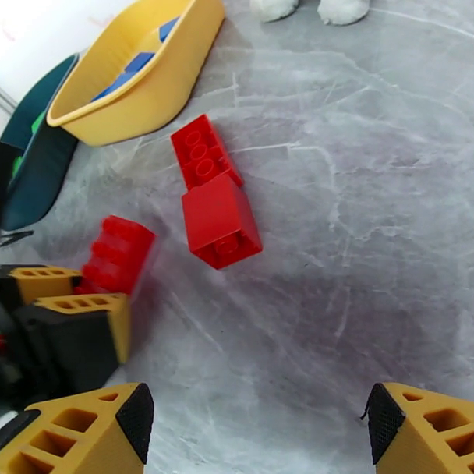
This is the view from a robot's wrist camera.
- If the red smooth-sided plastic brick at x=204, y=160 tows the red lego at x=119, y=250 behind it, which way is the pair heading in the image, right or left?
= right
- Between the red lego at x=119, y=250 and the red smooth-sided plastic brick at x=204, y=160, which would max() with key set to pixel x return, the red lego at x=119, y=250 or the red smooth-sided plastic brick at x=204, y=160?
= the red smooth-sided plastic brick
